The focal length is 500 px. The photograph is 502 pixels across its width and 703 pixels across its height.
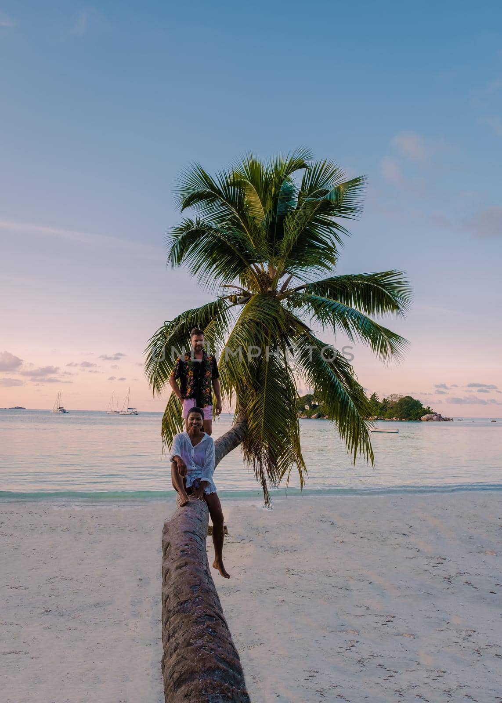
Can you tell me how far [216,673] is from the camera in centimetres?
195

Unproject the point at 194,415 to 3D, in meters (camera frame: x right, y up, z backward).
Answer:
(-0.59, -0.67, -5.20)

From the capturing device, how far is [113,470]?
23.7 metres

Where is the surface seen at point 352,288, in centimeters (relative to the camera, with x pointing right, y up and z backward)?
(214, 133, -1050)

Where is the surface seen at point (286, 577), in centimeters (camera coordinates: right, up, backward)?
(59, -374, -822)

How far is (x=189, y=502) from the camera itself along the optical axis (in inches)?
186

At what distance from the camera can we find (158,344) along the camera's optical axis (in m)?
9.98

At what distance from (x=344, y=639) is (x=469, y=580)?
3453mm

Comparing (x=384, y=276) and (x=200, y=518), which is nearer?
(x=200, y=518)

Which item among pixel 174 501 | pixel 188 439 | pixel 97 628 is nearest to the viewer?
pixel 188 439

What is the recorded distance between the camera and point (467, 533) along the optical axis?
37.2ft

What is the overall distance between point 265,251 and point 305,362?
241 centimetres

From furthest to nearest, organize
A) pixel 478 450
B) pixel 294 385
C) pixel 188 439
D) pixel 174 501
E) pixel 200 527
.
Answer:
1. pixel 478 450
2. pixel 174 501
3. pixel 294 385
4. pixel 188 439
5. pixel 200 527

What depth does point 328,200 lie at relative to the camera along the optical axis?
31.5 ft

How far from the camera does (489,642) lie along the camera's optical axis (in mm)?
6027

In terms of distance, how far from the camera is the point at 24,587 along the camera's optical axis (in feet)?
24.3

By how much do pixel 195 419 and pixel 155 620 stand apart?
3.16 meters

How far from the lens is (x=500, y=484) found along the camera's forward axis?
810 inches

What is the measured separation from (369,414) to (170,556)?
21.1ft

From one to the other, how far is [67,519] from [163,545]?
8.76 metres

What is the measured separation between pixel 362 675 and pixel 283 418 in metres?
4.35

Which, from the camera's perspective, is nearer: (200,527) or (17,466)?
(200,527)

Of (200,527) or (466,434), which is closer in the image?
(200,527)
